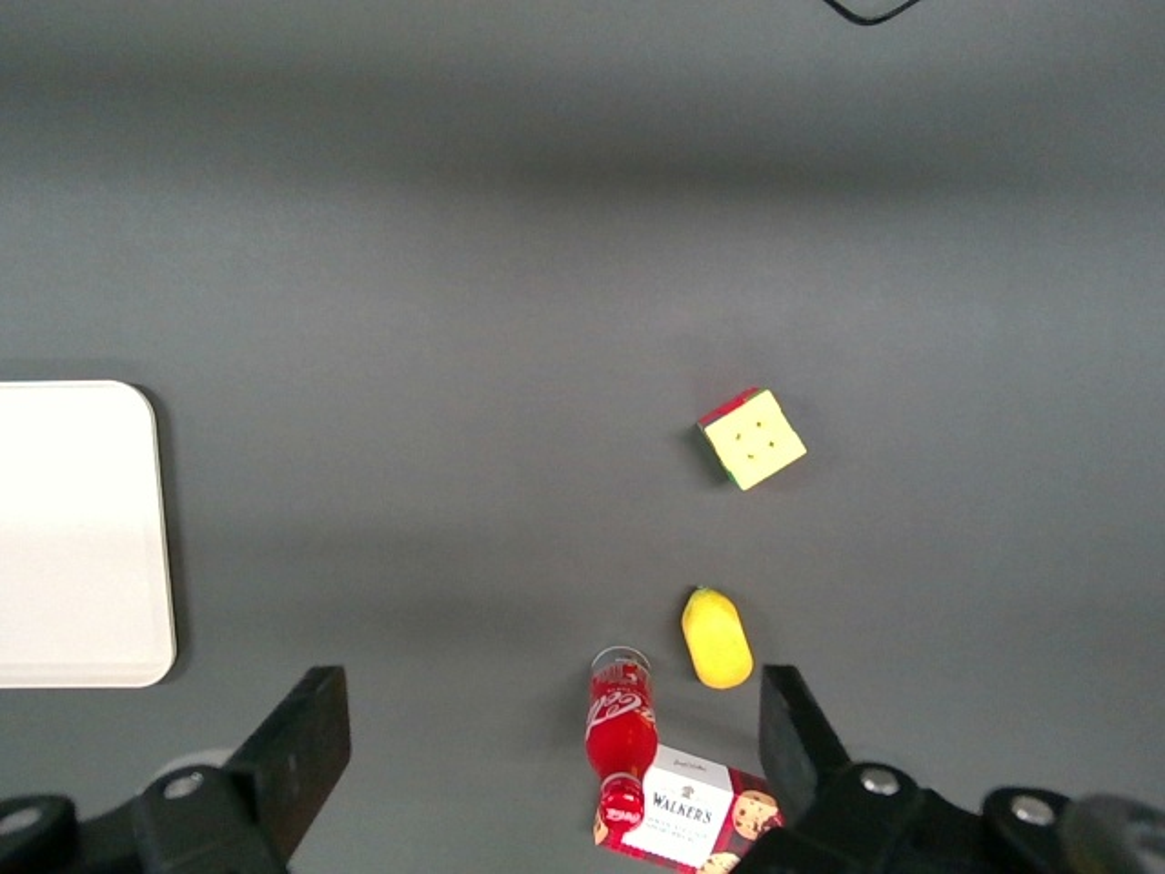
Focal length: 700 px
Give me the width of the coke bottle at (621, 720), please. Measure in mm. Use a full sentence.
Width-wise, the coke bottle at (621, 720) comes in at 49 mm.
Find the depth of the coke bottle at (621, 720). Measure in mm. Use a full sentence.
As far as I can tell, the coke bottle at (621, 720) is 492 mm from the camera.
